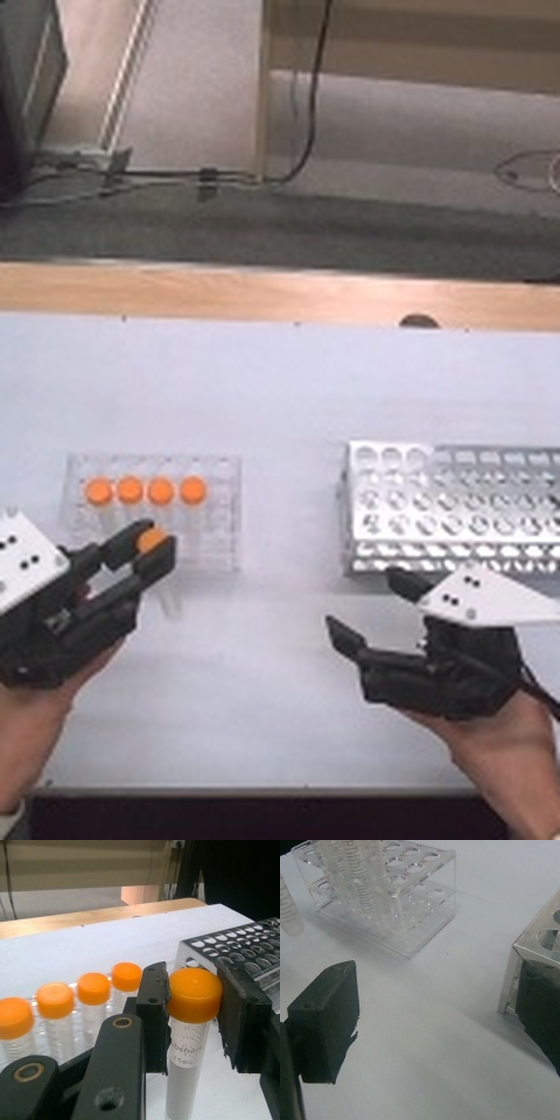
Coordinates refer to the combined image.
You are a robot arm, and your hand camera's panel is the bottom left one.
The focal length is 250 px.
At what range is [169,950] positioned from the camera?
445mm

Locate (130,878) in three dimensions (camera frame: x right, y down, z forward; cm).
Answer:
(-6.3, -69.4, 173.5)

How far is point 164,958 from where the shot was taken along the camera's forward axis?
0.42 meters

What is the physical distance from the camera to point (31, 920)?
0.52m

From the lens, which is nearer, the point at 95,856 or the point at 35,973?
the point at 35,973

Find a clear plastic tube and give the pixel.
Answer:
(183, 1068)

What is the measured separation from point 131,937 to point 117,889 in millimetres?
2363

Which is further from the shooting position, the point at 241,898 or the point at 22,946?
the point at 241,898

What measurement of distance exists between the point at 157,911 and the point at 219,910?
163 millimetres

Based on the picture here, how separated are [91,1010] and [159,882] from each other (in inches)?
72.78

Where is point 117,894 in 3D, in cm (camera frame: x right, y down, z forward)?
(-21.9, -85.4, 255.5)

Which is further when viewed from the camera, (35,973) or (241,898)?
(241,898)

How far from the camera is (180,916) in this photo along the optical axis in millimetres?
571

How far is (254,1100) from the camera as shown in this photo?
0.771 feet

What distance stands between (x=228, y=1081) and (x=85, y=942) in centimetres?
30.7

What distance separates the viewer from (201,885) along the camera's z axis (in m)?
1.58

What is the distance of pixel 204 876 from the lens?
1.52 metres

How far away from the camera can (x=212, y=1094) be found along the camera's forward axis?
23.7 centimetres
